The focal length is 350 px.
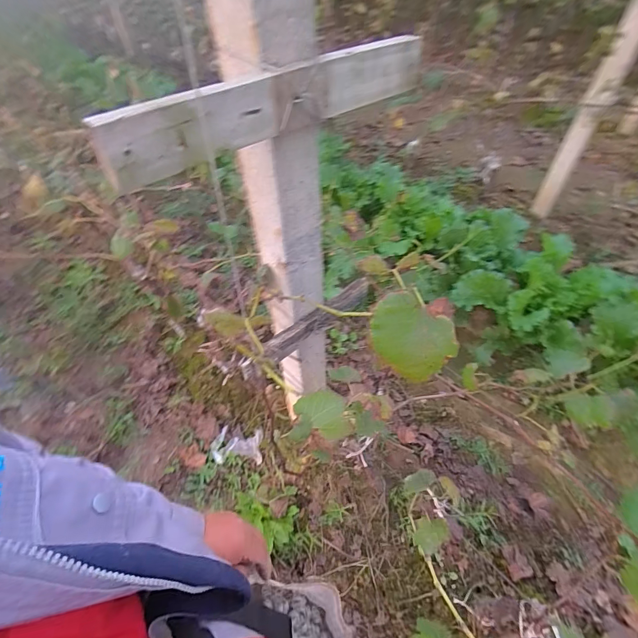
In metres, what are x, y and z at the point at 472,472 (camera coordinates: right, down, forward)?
(0.580, 0.578, 1.330)

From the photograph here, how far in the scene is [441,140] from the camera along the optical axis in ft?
8.094

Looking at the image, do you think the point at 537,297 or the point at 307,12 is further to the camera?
the point at 537,297

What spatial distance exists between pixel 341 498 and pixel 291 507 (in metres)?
0.180

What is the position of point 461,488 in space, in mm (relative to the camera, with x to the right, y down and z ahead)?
(517, 616, 1283)

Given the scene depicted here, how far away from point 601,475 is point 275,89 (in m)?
1.612

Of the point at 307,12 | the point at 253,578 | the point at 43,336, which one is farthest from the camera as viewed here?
the point at 43,336

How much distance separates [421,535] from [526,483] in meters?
1.138

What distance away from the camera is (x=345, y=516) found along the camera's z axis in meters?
1.218

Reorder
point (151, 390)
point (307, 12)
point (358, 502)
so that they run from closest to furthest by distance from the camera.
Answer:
point (307, 12), point (358, 502), point (151, 390)

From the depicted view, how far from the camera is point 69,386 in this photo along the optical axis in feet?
5.228

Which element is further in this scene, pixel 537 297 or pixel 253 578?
pixel 537 297

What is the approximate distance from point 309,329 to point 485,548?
0.916 m

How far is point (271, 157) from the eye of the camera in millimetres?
541

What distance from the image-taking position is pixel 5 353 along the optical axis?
166.2 centimetres

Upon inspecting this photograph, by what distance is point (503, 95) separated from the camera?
5.182 feet

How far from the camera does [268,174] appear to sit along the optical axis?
574 mm

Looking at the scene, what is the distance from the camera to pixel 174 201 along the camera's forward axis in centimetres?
263.4

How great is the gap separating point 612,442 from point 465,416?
0.500m

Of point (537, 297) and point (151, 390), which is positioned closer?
point (537, 297)

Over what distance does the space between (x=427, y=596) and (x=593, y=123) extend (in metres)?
1.752

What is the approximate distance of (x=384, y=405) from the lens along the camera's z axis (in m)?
0.489

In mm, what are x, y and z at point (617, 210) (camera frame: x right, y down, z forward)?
(1407, -512, 1661)
